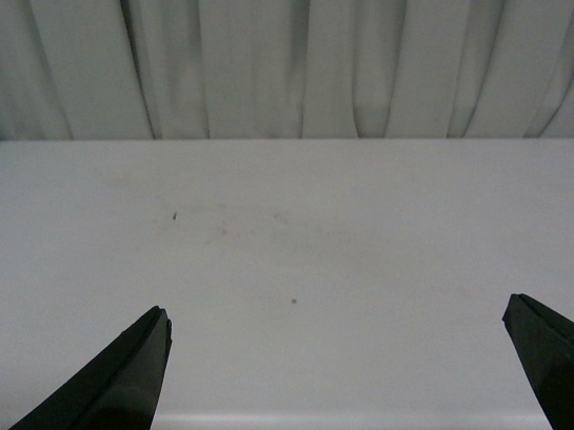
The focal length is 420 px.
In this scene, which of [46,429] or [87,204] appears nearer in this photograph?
[46,429]

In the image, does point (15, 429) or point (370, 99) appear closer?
point (15, 429)

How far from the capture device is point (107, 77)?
0.617 m

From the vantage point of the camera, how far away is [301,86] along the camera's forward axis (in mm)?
624

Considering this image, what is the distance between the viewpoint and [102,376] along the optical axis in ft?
0.245

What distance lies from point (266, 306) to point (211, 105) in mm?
371

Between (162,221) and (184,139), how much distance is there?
0.210 m

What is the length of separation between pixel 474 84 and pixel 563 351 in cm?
63.9

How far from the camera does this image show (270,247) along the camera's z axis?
1.499 feet

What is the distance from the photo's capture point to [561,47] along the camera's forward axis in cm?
59.7

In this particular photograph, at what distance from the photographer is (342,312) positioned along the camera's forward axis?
0.370 metres

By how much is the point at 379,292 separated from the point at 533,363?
0.307m

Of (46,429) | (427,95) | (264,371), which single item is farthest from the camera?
(427,95)

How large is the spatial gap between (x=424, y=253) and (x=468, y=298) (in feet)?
0.239

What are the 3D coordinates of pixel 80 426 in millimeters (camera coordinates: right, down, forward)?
(-33, 34, 67)

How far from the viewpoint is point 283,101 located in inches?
25.07

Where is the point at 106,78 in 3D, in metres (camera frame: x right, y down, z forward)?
(-0.267, -0.203, 0.618)

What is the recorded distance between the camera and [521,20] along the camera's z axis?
1.838 feet

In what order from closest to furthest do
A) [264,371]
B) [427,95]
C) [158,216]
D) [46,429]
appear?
[46,429], [264,371], [158,216], [427,95]

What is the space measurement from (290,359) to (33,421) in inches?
11.05

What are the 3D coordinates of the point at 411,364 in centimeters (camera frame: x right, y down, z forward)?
(9.6, 11.6, 32.4)

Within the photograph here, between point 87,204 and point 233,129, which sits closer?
point 87,204

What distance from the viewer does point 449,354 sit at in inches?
13.00
